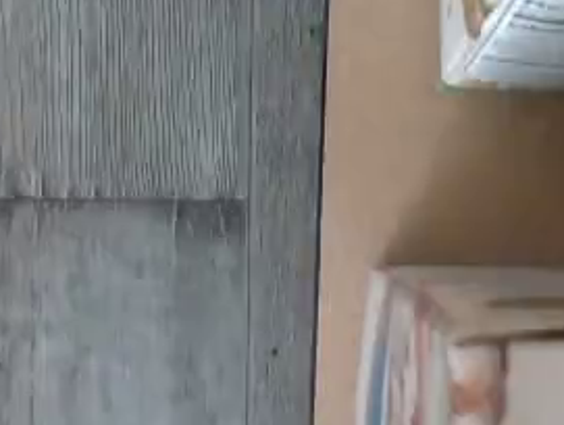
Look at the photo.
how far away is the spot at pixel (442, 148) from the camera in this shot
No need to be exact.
31 cm
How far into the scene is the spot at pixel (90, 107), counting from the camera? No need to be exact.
40 cm
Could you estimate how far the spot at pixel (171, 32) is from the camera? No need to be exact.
40 cm
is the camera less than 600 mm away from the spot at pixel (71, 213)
yep
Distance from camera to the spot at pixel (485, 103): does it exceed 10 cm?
yep
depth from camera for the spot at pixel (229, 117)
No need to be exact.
40 cm
